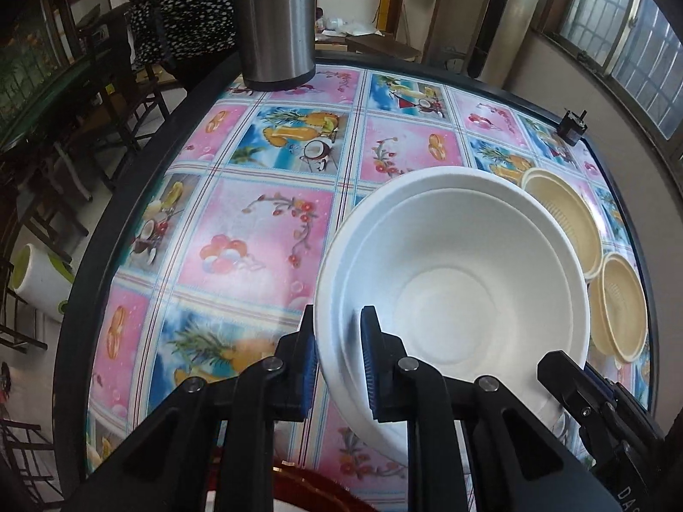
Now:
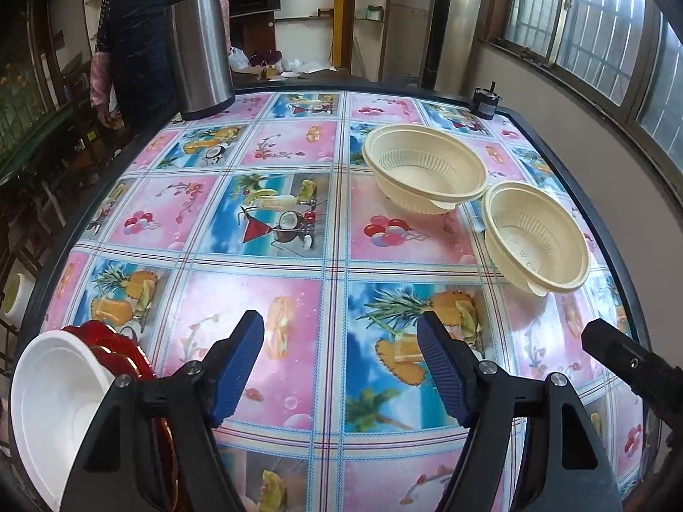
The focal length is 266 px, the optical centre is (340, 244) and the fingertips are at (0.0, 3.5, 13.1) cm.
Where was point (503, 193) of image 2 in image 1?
[606, 263]
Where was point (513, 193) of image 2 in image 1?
[610, 263]
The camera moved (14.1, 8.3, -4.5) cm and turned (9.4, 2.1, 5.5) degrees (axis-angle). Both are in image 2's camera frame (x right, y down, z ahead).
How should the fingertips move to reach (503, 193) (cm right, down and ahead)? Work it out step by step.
Match in image 1: (606, 263)
Lens distortion: too large to triangulate
Depth by eye ≈ 25.2 cm
Right of the camera ≈ 18.1 cm
Down from the camera ≈ -5.7 cm
Offset = (right, down, depth) - fingertips = (18.1, -5.7, 25.2) - (0.0, 3.5, 13.1) = (18.1, -9.2, 12.1) cm
Between the fingers? no
